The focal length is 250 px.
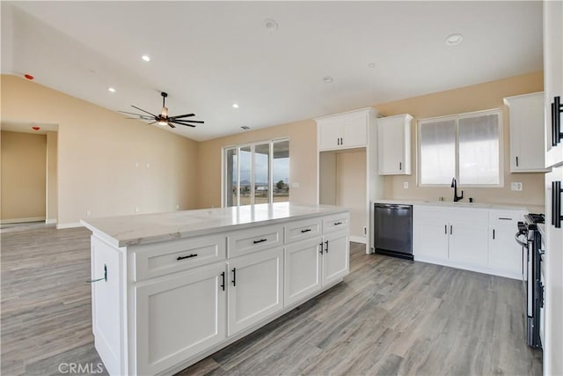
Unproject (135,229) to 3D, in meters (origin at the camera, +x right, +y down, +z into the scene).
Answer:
(-0.88, 0.25, 1.52)

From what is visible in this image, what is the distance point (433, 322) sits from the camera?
7.27 ft

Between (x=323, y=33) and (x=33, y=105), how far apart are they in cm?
729

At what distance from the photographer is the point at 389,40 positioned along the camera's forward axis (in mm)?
3000

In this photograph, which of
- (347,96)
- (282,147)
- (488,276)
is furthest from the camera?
(282,147)

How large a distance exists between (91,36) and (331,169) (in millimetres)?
4652

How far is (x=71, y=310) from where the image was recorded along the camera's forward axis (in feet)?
7.84

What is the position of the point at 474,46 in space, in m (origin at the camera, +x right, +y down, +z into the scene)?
(2.31, -1.70, 3.02)

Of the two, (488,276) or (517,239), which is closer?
(517,239)

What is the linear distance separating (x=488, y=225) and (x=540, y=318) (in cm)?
187

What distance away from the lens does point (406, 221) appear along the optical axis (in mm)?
4020

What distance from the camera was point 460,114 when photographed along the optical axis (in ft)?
13.2

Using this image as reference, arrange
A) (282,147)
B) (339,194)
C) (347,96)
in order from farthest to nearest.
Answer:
1. (282,147)
2. (339,194)
3. (347,96)

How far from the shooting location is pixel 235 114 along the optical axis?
6.16m

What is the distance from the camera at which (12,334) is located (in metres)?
2.00

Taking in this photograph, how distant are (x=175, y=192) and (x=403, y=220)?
729 centimetres

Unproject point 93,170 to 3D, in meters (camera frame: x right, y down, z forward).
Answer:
(-5.22, -0.49, 7.00)

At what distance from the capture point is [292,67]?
12.6 feet

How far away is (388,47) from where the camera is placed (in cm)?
314

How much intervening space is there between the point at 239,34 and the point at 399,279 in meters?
3.73

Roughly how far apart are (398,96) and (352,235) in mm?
2796

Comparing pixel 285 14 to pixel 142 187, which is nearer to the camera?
pixel 285 14
